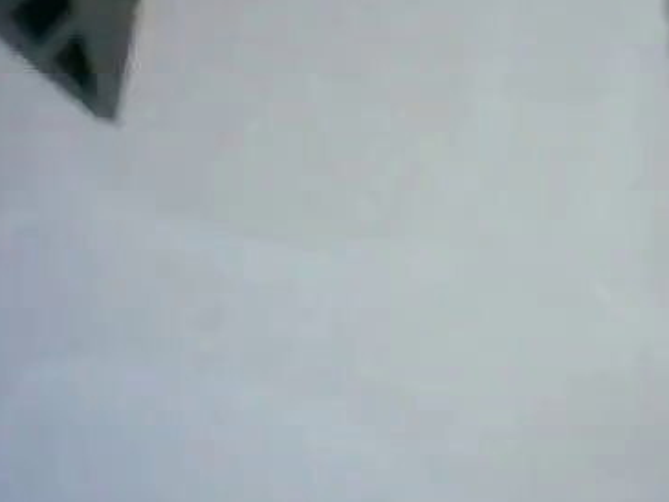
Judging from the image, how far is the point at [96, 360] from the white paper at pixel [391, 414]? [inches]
around 3.2in
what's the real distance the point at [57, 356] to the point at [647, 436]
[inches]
around 6.3in
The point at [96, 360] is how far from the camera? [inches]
around 9.0in
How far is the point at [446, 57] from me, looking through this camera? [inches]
around 8.2in
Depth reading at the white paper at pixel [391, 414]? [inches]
around 8.8in
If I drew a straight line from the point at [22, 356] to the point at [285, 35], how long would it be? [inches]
around 4.4in
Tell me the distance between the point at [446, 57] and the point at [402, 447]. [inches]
around 4.1in
